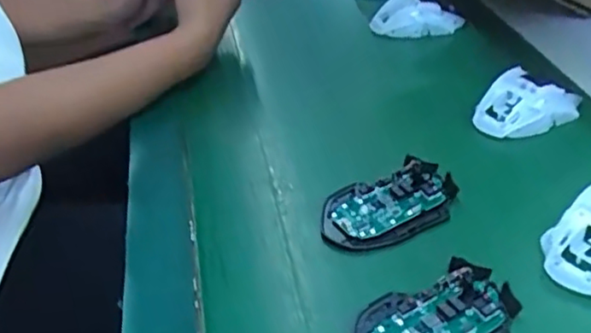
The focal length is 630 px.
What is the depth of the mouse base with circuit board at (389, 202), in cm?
51.5
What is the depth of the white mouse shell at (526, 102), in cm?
60.0
